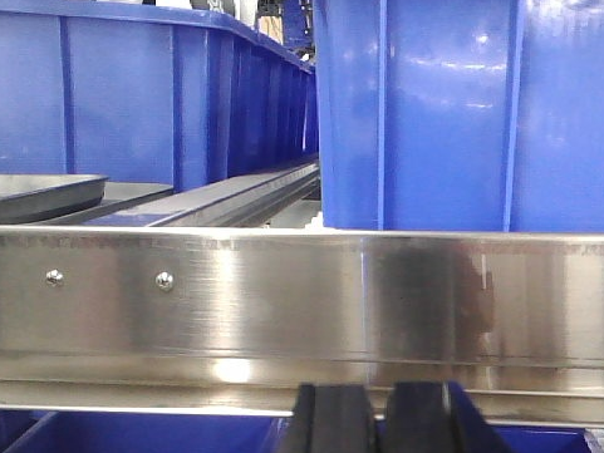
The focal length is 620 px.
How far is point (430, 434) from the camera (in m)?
0.097
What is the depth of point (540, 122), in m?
0.307
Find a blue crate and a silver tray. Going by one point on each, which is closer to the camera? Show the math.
Blue crate: pixel (182, 98), depth ≈ 54.7 cm
Silver tray: pixel (0, 198), depth ≈ 36.7 cm
Depths: 36.7 < 54.7
Answer: silver tray
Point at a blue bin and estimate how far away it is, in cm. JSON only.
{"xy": [491, 102], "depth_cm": 30.9}
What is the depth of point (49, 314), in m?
0.323
